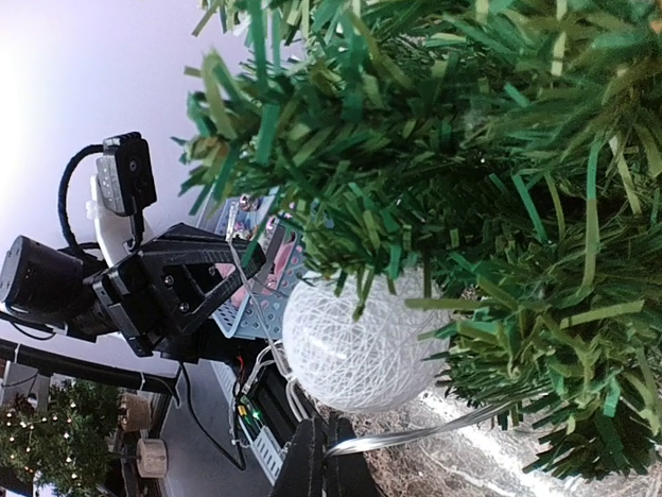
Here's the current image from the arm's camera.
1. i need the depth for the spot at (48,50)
The spot at (48,50) sits about 0.410 m away.
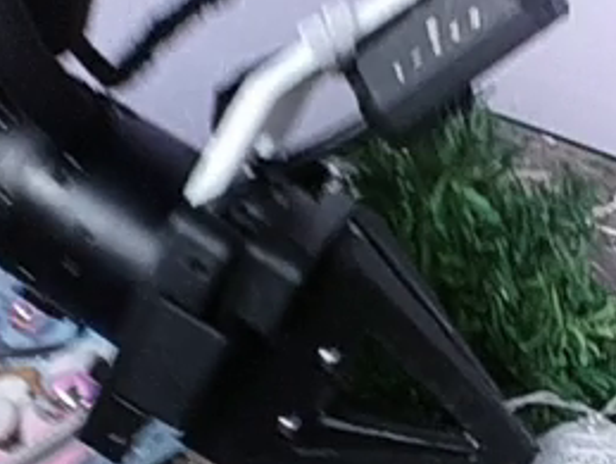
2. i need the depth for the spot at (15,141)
The spot at (15,141) sits about 0.190 m away.
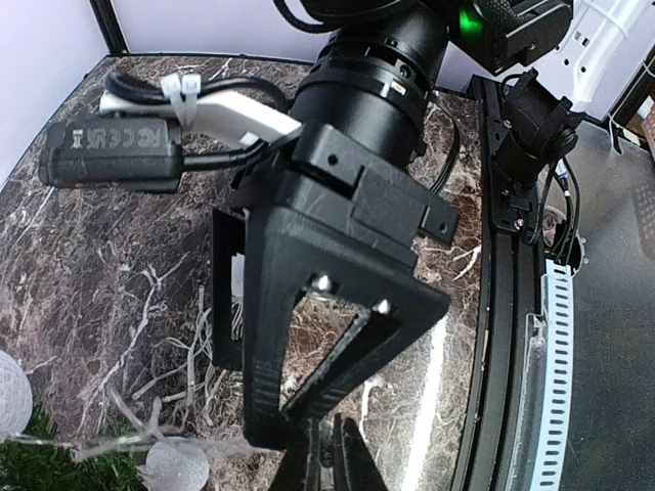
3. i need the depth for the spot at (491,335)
The spot at (491,335) sits about 0.319 m away.
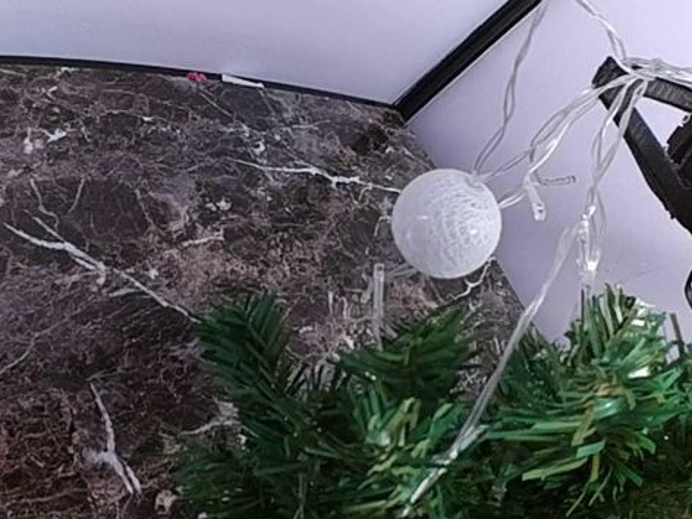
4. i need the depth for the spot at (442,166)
The spot at (442,166) sits about 0.875 m away.
